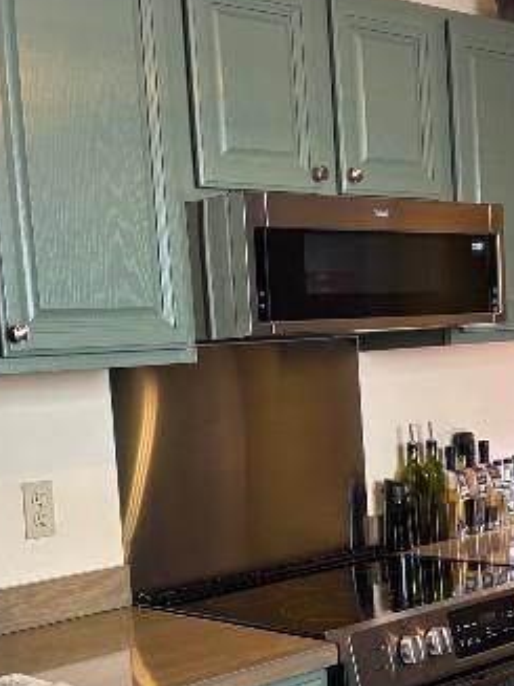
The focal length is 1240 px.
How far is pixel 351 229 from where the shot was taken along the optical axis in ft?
8.76

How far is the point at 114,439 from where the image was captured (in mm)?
2727

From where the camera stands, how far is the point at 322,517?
3.11 meters

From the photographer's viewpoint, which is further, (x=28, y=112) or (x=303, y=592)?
(x=303, y=592)

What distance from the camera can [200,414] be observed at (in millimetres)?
2849

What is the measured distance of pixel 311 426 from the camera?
10.2 feet

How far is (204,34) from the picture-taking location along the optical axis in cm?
256

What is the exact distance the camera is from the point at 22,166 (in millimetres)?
2253

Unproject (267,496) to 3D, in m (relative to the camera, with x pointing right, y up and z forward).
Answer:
(0.03, -0.37, 2.98)

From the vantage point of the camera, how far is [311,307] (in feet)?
8.49

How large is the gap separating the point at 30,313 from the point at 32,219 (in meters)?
0.17

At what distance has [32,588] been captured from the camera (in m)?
2.52

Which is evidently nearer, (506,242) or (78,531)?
(78,531)

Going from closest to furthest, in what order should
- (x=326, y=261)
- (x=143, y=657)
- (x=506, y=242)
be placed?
1. (x=143, y=657)
2. (x=326, y=261)
3. (x=506, y=242)

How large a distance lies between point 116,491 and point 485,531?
111 cm

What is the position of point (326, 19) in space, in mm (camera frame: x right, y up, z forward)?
(152, 702, 2804)

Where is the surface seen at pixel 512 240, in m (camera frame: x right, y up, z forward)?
(0.66, 0.26, 3.24)

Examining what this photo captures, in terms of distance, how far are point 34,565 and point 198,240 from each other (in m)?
0.75

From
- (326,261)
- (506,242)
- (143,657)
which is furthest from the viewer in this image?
(506,242)

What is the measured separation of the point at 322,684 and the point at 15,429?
2.79 feet

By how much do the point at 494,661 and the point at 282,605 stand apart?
449 millimetres

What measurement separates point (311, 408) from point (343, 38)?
2.90 ft

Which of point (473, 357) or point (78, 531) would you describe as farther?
point (473, 357)
